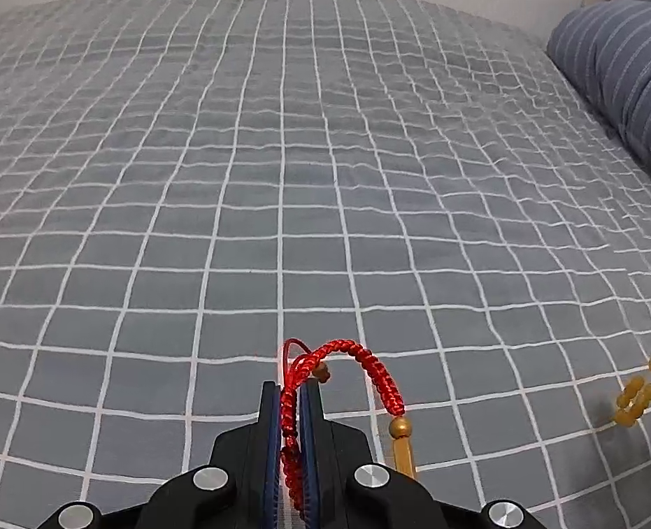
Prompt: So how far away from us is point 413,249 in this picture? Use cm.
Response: 33.4 centimeters

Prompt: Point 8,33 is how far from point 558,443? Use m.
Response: 1.096 meters

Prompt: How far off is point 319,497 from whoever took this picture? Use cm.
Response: 6.9 centimeters

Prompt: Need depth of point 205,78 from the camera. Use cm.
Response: 54.5 centimeters

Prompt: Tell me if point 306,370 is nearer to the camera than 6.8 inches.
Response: Yes

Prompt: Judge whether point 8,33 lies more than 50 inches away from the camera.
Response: No

